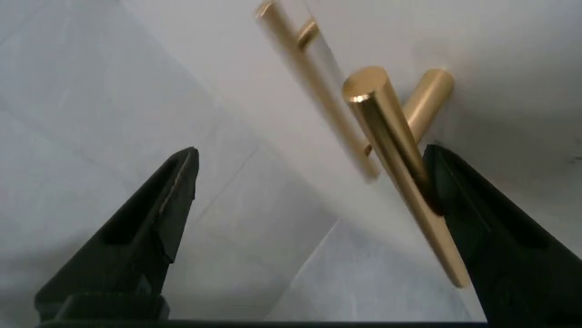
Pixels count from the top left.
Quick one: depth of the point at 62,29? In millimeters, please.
376 mm
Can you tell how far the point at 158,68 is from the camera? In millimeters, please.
444 mm
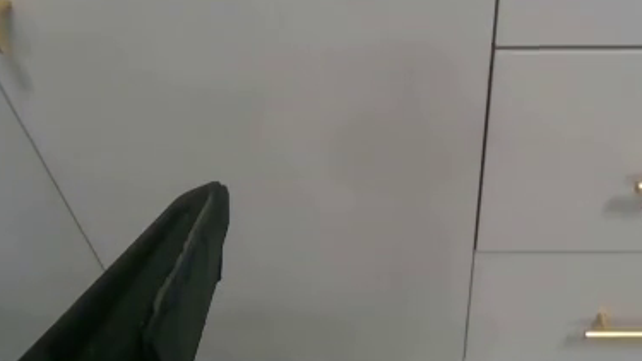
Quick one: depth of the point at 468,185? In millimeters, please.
462 mm
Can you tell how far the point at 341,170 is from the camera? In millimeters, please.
470 mm
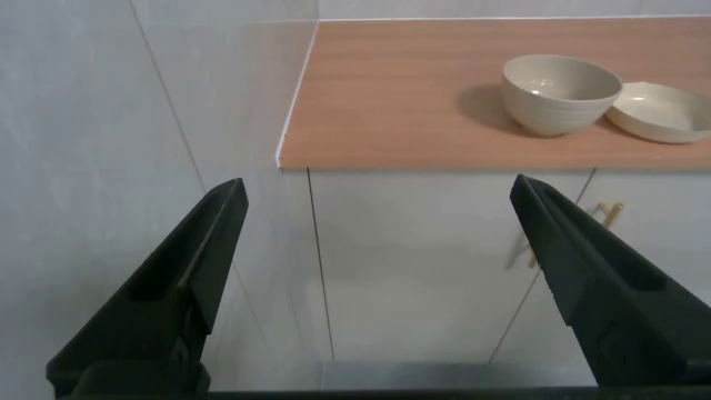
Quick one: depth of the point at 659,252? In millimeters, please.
607 mm
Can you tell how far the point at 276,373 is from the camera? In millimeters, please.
476 mm
